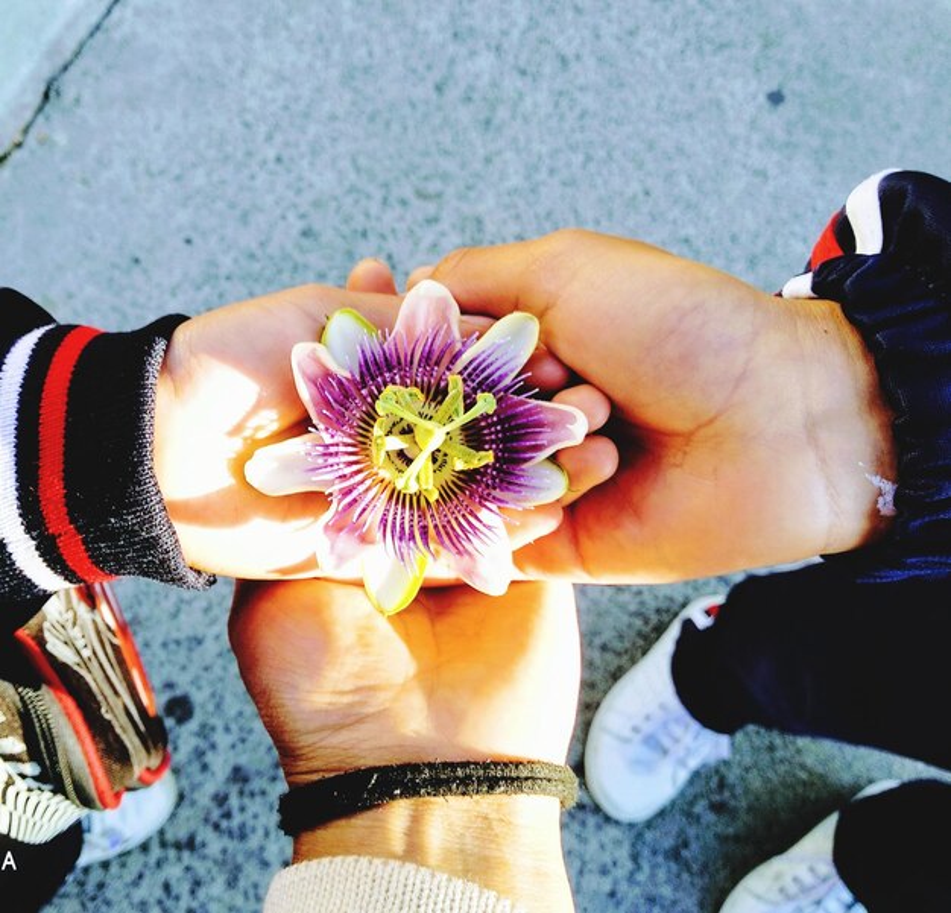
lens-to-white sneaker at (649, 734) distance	42 inches
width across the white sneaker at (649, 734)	4 inches
